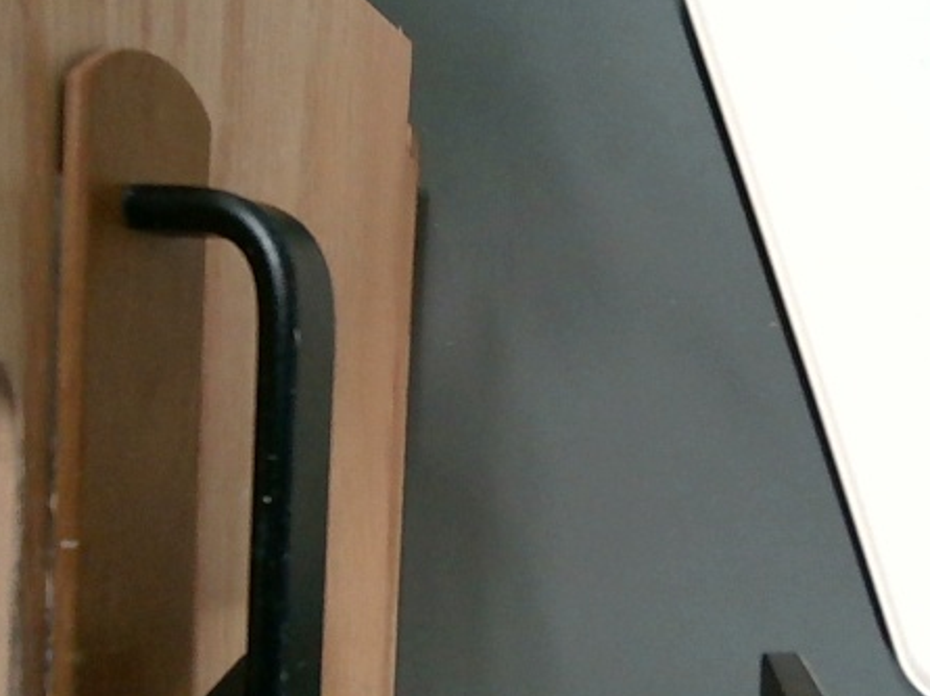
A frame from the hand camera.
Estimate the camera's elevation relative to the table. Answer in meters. 0.383 m
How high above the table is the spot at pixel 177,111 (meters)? 0.253 m
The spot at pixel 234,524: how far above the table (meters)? 0.237 m
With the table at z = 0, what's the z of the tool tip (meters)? 0.239 m
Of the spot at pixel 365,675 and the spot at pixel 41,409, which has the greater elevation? the spot at pixel 41,409
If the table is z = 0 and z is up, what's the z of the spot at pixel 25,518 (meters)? 0.287 m
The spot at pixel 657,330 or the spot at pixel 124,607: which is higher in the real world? the spot at pixel 124,607
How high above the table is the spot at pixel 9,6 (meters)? 0.286 m
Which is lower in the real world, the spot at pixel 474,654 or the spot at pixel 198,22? the spot at pixel 474,654
